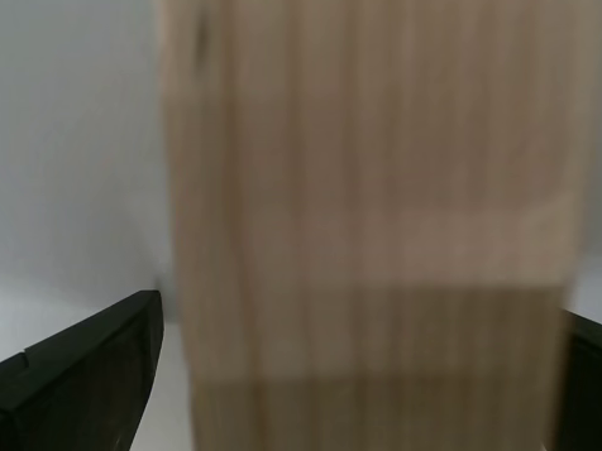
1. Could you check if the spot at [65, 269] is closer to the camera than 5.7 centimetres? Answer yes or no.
no
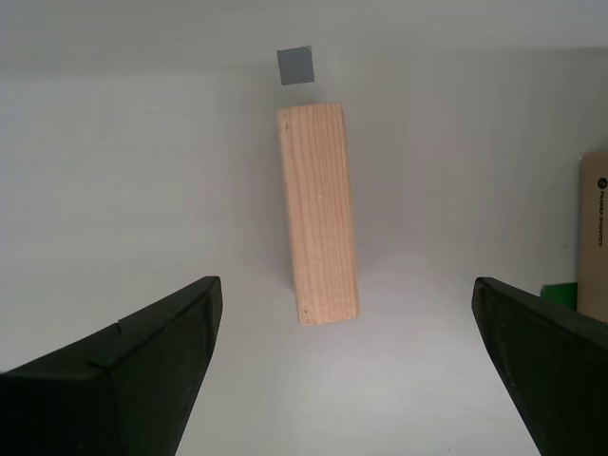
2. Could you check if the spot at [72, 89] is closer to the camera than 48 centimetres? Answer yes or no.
yes
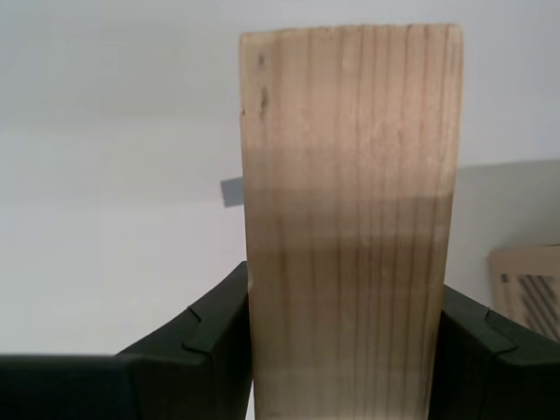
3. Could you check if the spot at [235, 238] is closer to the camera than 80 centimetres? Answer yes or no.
yes
